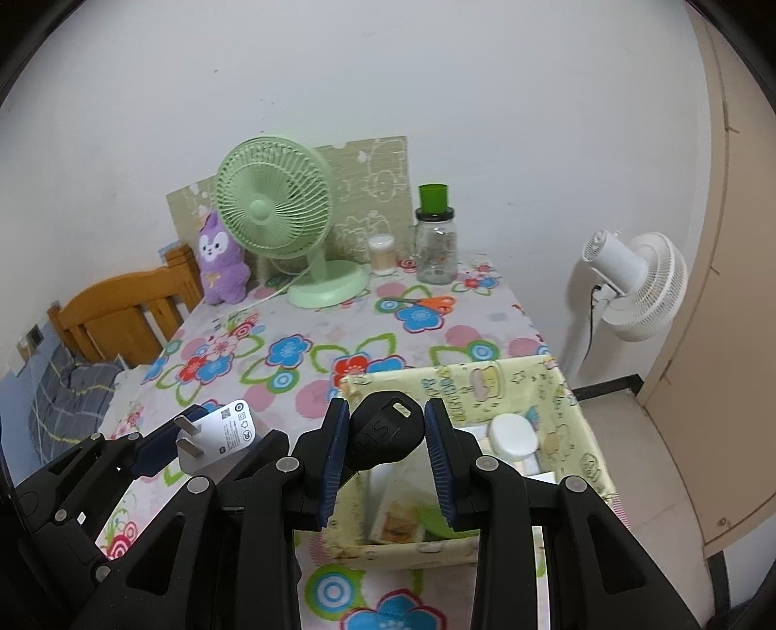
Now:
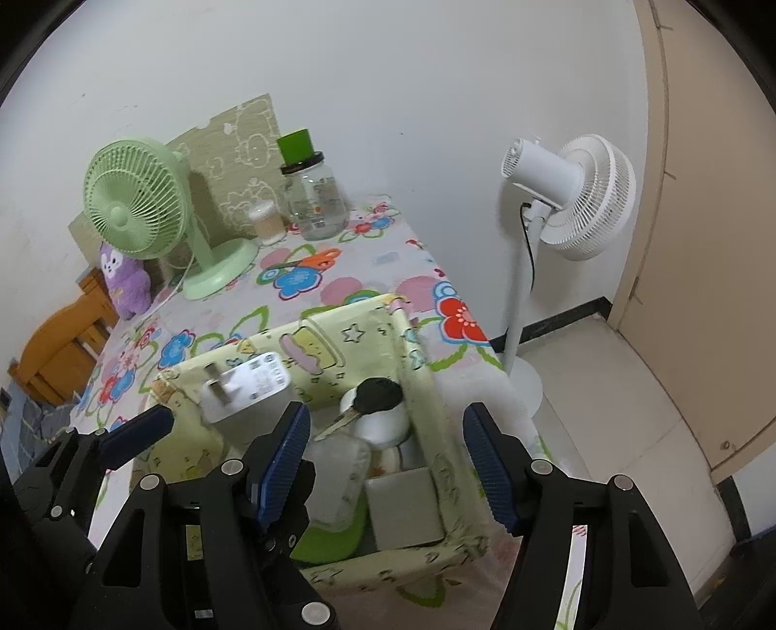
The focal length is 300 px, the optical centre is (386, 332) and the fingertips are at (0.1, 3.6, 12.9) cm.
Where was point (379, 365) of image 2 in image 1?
[520, 402]
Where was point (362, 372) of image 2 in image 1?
[509, 404]
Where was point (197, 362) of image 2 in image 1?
[395, 375]
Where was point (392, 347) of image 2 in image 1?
[536, 390]
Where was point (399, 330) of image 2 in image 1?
[558, 380]
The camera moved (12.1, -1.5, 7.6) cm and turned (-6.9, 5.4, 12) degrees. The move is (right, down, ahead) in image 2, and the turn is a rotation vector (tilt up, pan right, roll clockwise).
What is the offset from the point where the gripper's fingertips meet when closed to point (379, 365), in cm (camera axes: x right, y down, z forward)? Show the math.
Match in image 1: (520, 402)
Lens distortion: too large to triangulate
Depth by eye ≈ 21.0 cm
Right of the camera = (x - centre x) × depth / focal length = (379 - 386) × 21.0 / 300 = -0.5 cm
Down from the camera = (y - centre y) × depth / focal length = (365 - 332) × 21.0 / 300 = 2.3 cm
From the fingertips = (right, down, depth) - fingertips = (-0.5, 2.3, 21.0) - (0.1, 3.6, 12.9) = (-0.6, -1.3, 8.1) cm
Between the fingers? no
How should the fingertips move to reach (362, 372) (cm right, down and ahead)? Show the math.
Match in image 1: (509, 404)
Lens distortion: too large to triangulate
Depth by eye ≈ 21.0 cm
Right of the camera = (x - centre x) × depth / focal length = (362 - 386) × 21.0 / 300 = -1.7 cm
Down from the camera = (y - centre y) × depth / focal length = (372 - 332) × 21.0 / 300 = 2.8 cm
From the fingertips = (right, down, depth) - fingertips = (-1.7, 2.8, 21.0) - (0.1, 3.6, 12.9) = (-1.8, -0.8, 8.1) cm
Between the fingers? no
